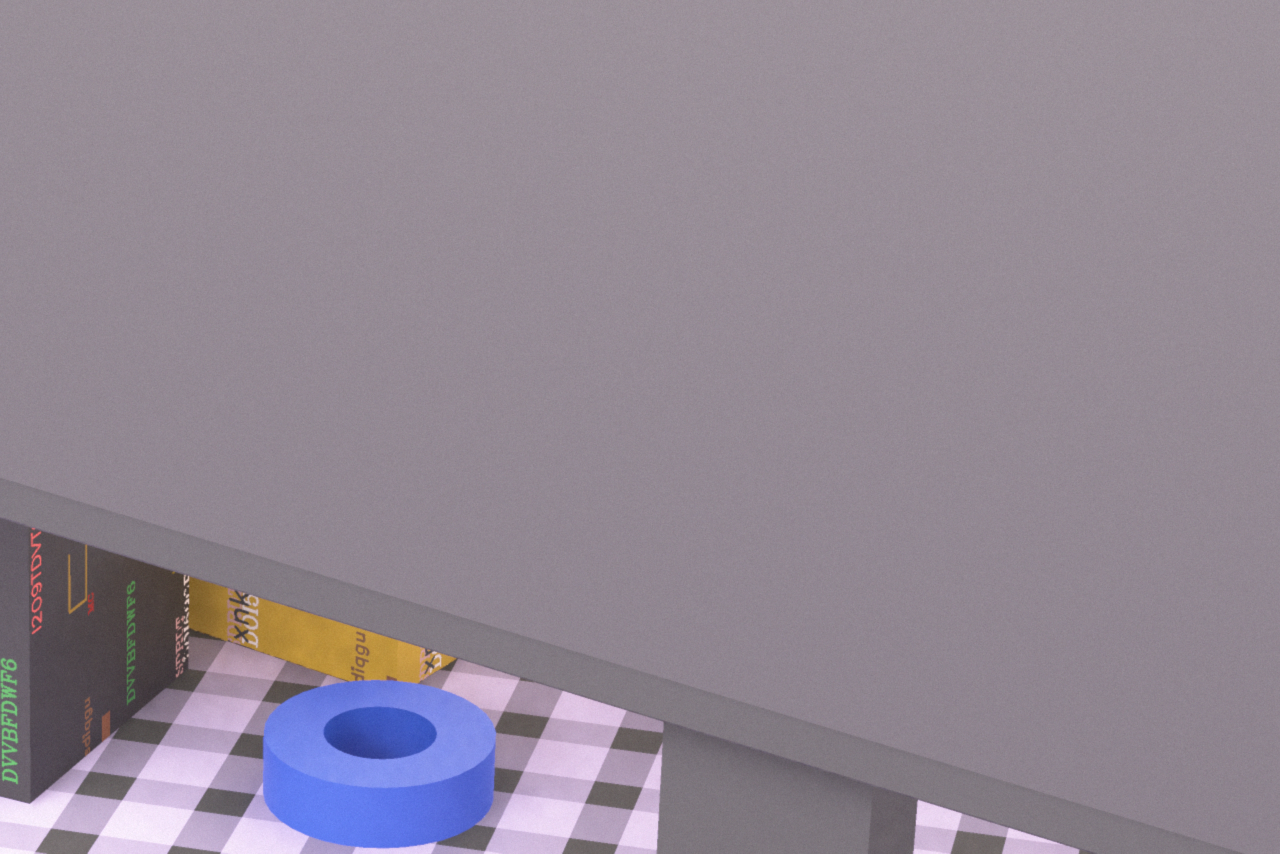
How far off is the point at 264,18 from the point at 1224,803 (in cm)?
28.1

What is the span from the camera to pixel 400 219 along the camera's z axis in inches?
40.38

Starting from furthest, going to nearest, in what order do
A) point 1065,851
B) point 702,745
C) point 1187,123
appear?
point 1065,851
point 702,745
point 1187,123

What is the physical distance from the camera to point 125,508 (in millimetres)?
1097

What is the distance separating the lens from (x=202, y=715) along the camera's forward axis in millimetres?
1311

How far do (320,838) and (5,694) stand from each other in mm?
96

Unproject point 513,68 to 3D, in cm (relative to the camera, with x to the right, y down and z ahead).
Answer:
(-2.8, -7.9, 99.6)

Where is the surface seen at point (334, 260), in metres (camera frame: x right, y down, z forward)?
(-0.071, -0.039, 1.039)

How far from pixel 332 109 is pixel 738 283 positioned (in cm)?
10.8

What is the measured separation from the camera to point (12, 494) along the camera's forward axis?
3.658 ft

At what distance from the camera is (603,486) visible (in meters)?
1.02

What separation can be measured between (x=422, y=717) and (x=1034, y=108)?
400 millimetres

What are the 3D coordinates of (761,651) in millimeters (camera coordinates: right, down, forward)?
(27, 51, 1014)

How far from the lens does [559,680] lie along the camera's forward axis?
1047 mm

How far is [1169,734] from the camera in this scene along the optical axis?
96.7 cm

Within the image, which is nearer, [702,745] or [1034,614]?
[1034,614]

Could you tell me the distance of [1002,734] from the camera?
3.243 feet

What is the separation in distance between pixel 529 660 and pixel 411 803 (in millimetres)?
199

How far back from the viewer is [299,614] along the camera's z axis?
133.5 centimetres

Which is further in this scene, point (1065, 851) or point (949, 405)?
point (1065, 851)

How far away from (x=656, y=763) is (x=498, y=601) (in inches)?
10.15

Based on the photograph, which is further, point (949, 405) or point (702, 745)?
point (702, 745)

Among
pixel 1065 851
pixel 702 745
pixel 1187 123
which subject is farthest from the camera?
pixel 1065 851
